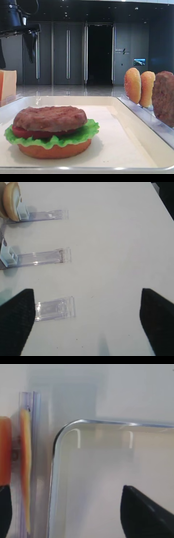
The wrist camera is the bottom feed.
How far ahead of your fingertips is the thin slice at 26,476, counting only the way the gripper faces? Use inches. 0.8in
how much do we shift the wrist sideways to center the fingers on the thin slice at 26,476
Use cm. left 2.8cm
